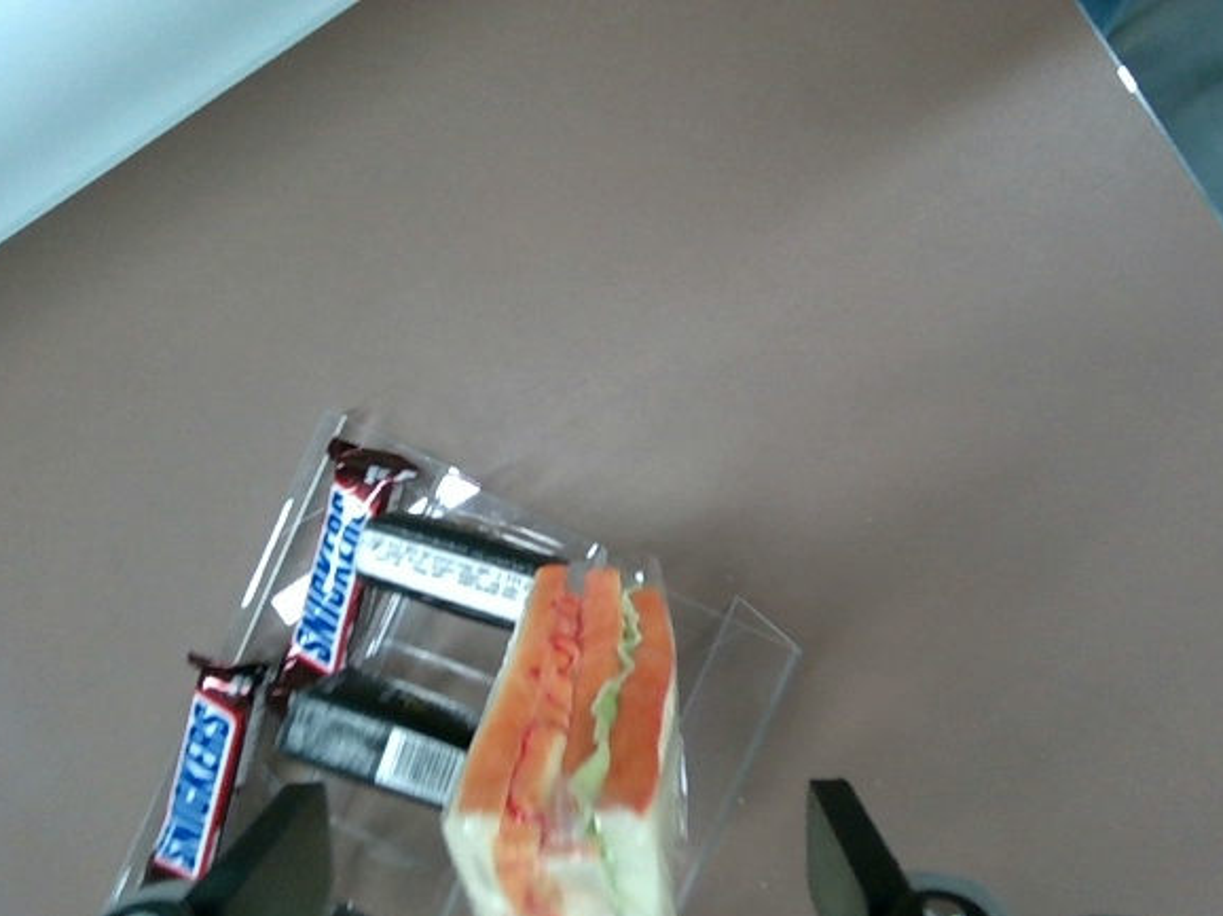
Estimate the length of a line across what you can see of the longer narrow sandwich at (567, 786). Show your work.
Real span ≈ 5.5 cm
Endpoints: (459, 783), (677, 791)
Apparent span = sqrt((677 - 459)^2 + (791 - 783)^2) = 218 px
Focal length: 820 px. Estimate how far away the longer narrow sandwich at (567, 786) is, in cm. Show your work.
Distance from the camera = focal length * real span / apparent span = 820 * 5.5 / 218 = 20.7 cm
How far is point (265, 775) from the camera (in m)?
0.431
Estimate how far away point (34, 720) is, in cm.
45.0
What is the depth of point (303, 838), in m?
0.127
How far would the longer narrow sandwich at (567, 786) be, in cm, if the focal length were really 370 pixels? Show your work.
Distance from the camera = focal length * real span / apparent span = 370 * 5.5 / 218 = 9.3 cm
